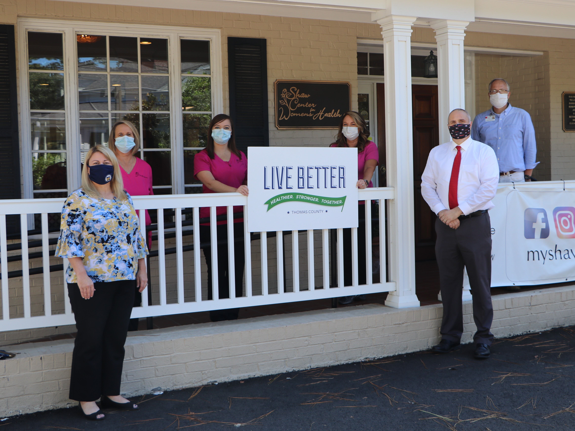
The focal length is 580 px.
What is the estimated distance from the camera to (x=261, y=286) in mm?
5229

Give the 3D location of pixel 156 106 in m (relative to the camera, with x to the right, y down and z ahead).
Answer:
(-1.26, -1.05, 5.60)

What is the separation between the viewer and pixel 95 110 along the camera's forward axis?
17.7 ft

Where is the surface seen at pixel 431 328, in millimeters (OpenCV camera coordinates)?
(1131, 887, 4540)

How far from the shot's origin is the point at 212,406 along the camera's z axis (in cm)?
347

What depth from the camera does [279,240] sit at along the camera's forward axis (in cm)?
413

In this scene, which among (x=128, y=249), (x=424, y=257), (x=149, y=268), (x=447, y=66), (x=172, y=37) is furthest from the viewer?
(x=424, y=257)

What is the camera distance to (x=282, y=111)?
5.85 m

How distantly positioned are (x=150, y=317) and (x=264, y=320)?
2.63 feet

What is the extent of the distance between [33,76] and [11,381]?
2886 millimetres

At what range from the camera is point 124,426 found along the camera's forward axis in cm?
317

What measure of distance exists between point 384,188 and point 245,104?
6.20ft

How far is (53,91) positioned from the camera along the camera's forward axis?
5.21 m

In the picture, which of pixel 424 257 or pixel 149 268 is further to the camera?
pixel 424 257

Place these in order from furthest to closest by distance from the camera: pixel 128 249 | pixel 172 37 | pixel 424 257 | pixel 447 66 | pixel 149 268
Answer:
1. pixel 424 257
2. pixel 172 37
3. pixel 447 66
4. pixel 149 268
5. pixel 128 249

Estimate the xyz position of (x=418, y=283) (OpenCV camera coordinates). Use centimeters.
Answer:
(135, 70, 596)

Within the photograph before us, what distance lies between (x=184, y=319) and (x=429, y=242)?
12.1 ft

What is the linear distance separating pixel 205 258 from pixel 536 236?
111 inches

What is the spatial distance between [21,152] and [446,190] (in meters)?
3.57

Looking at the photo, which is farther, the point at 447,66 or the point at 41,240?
the point at 447,66

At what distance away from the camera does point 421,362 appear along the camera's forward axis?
13.7 ft

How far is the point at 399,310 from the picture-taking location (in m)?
4.43
